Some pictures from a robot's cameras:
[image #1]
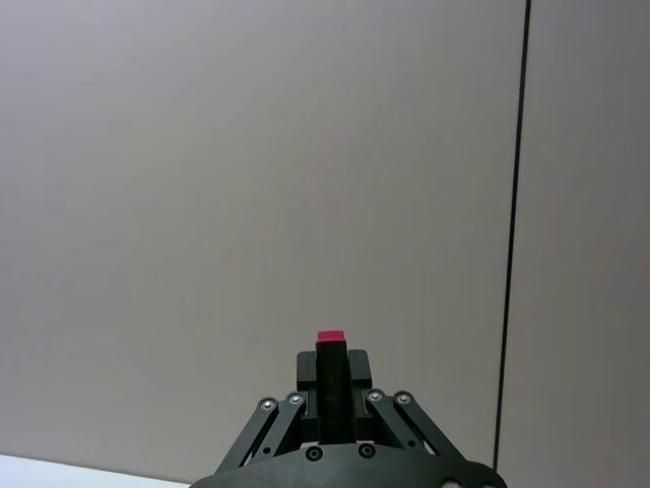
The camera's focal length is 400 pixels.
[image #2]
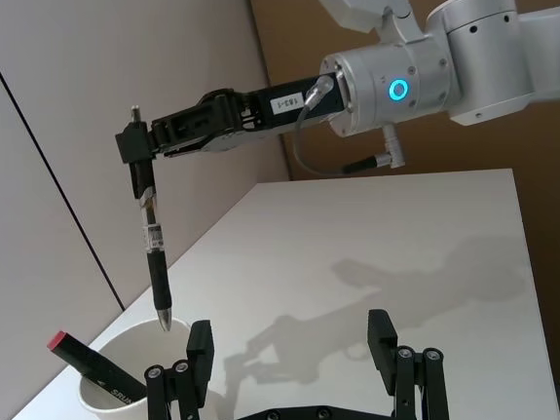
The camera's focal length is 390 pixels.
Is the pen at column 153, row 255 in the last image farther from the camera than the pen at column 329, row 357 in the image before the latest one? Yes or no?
Yes.
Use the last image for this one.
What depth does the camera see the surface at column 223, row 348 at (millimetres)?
433 mm.
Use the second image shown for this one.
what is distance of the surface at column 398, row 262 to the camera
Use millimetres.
512 mm.
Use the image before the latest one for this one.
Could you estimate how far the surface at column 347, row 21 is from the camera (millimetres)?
348 mm.
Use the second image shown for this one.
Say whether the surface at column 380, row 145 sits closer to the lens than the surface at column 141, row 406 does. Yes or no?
No.
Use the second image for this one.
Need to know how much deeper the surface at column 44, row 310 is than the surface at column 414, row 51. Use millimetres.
195 mm.
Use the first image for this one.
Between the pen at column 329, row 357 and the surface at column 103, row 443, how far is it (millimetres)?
487 mm.
